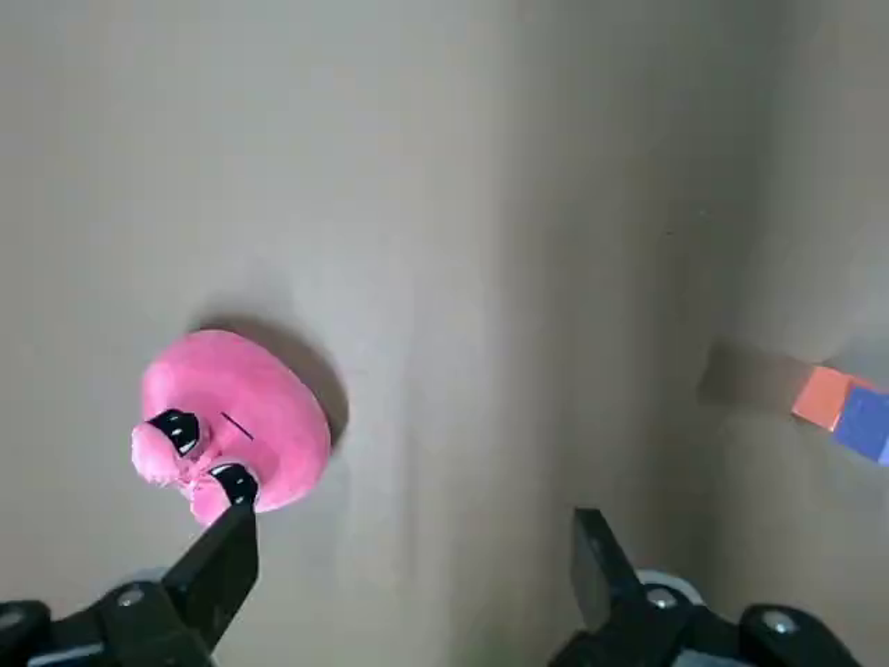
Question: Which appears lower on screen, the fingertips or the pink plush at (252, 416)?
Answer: In the frame, the fingertips appear lower than the pink plush at (252, 416).

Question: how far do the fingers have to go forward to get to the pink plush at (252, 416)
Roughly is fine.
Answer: The pink plush at (252, 416): 32 cm.

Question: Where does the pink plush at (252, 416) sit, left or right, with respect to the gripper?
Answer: Going by the photo, left.

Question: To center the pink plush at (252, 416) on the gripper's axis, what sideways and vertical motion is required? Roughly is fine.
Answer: It's 17 cm left and 6 cm down in the gripper's frame.

